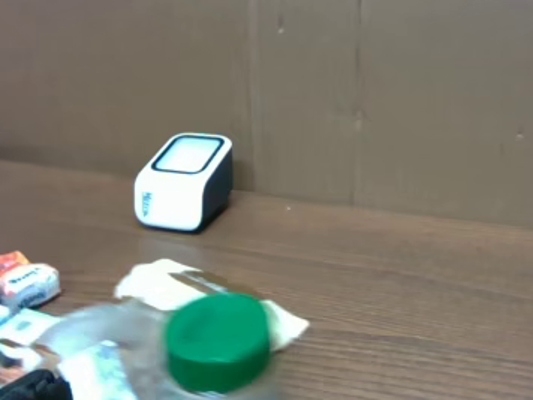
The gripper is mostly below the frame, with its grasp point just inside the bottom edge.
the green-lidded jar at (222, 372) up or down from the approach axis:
down
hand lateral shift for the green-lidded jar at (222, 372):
left: 2.1 in
